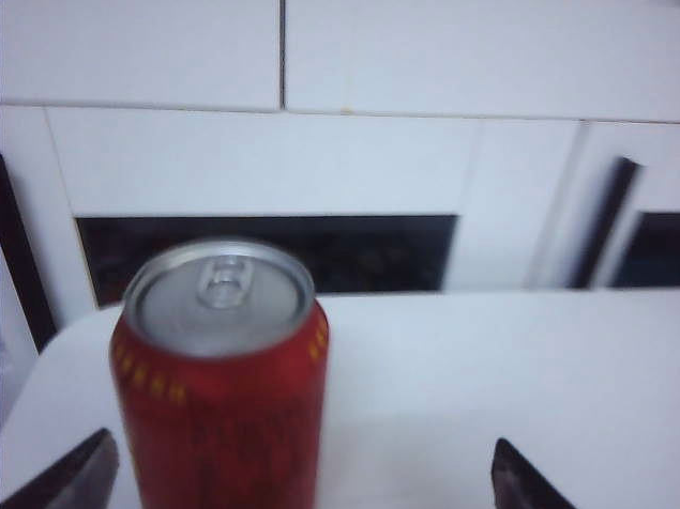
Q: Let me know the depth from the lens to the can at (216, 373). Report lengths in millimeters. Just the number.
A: 117
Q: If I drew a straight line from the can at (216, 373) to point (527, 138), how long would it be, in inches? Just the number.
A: 10.5
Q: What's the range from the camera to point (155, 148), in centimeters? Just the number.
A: 28.7
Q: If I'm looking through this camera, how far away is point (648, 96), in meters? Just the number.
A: 0.306
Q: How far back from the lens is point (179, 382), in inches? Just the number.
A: 4.6
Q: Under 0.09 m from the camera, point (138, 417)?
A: no
